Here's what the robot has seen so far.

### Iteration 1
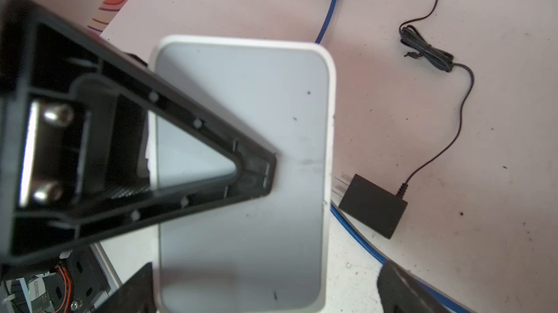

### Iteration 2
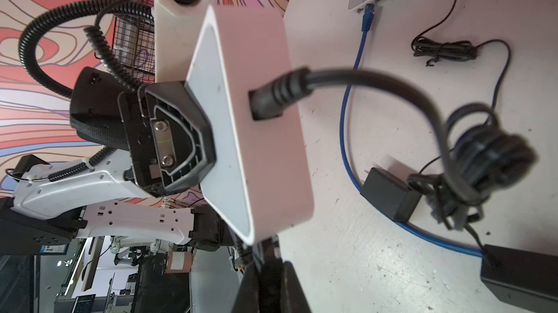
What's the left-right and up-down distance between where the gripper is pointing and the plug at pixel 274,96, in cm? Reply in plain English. You point straight at the plug at pixel 274,96 after moving 0.3 centimeters to the right and 7.1 centimeters up.
